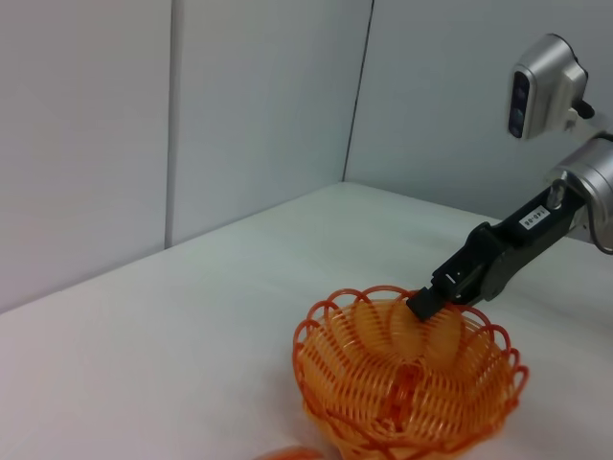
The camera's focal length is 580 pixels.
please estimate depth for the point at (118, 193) About 488mm from the camera.
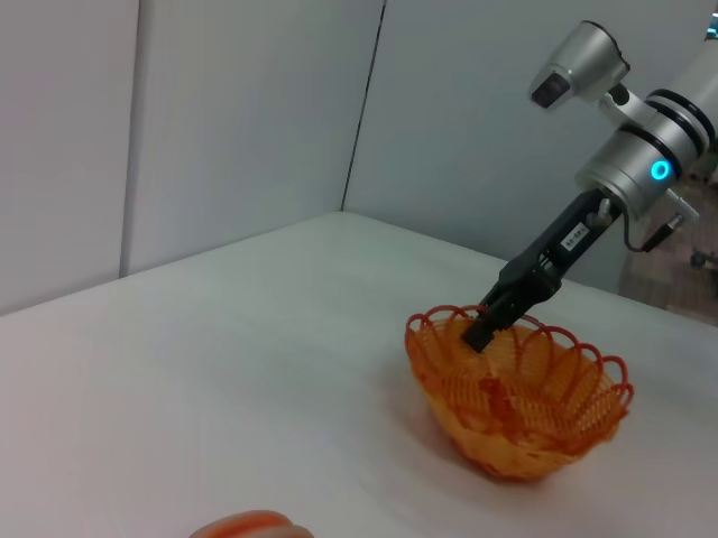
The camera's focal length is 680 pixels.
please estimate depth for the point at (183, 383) About 419mm from the camera.
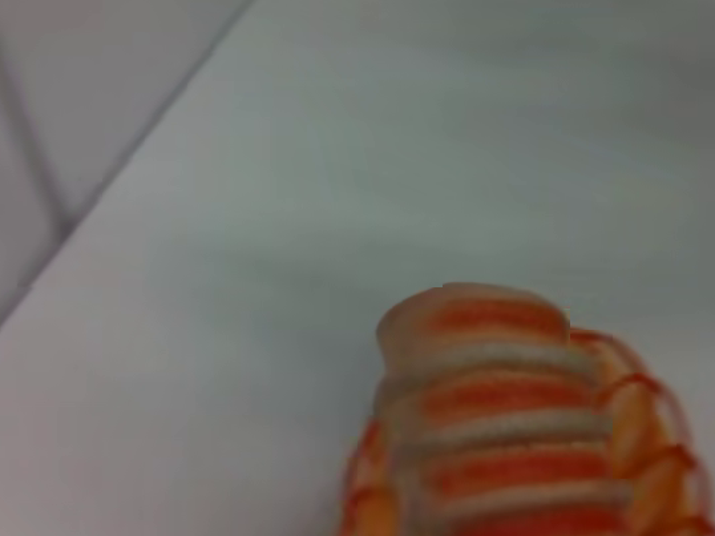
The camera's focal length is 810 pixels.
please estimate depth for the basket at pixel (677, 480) About 310mm from the camera.
